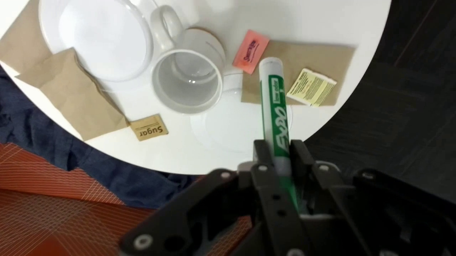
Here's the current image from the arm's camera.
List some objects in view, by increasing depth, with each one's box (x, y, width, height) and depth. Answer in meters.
pink sweetener packet: [233, 30, 36, 45], 0.397 m
brown paper napkin: [0, 0, 52, 73], 0.399 m
white mug: [151, 5, 75, 109], 0.407 m
brown paper napkin: [241, 41, 114, 65], 0.414 m
yellow sweetener packet: [286, 68, 51, 39], 0.437 m
brown paper napkin: [17, 48, 111, 92], 0.446 m
white plastic lid: [191, 89, 101, 66], 0.484 m
brown sugar packet: [130, 114, 39, 27], 0.487 m
dark blue cloth: [0, 66, 196, 142], 0.744 m
orange chair: [0, 144, 251, 112], 0.969 m

